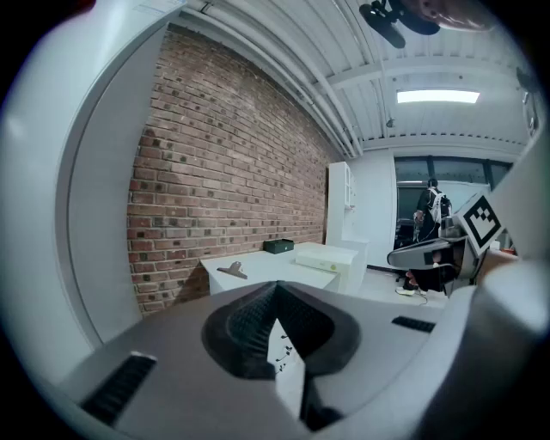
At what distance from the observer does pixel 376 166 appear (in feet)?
7.962

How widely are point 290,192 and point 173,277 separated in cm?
118.1

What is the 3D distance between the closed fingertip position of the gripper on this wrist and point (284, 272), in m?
0.585

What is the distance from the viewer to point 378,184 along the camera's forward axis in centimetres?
241.7

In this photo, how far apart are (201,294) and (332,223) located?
1817 mm

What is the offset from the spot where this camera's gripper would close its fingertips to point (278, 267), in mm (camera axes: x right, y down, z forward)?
(11, 222, 609)

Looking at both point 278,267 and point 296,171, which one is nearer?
point 278,267

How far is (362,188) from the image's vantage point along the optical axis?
2.667 metres

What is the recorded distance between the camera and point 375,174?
2460 millimetres

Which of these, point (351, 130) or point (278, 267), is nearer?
point (278, 267)

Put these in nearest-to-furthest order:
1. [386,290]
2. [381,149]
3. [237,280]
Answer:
[237,280]
[386,290]
[381,149]

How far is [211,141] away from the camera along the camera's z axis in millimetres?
690

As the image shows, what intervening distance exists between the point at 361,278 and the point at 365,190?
6.731 ft

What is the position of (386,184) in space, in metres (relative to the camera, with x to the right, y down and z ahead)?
(2.451, -0.792, 2.305)

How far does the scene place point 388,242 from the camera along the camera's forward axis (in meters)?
2.239

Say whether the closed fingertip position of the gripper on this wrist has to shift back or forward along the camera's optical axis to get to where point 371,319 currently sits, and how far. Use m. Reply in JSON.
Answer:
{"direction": "back", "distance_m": 0.066}

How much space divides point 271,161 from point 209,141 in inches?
21.79

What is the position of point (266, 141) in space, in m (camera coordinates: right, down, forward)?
(-0.075, -0.679, 1.016)

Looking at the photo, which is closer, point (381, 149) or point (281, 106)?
point (281, 106)

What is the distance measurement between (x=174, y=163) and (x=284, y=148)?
0.986 m

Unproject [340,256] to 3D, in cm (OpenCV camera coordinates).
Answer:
(41.3, 23.2, 75.5)

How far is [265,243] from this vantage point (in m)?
1.059

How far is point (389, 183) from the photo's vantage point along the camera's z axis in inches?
88.71

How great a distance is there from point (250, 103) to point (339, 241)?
194.0 centimetres

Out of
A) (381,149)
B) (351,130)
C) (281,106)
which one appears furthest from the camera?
(381,149)

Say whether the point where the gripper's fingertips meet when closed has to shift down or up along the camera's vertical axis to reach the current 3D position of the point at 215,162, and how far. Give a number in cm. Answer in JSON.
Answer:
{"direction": "up", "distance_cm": 41.1}

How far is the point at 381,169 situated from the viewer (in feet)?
7.765
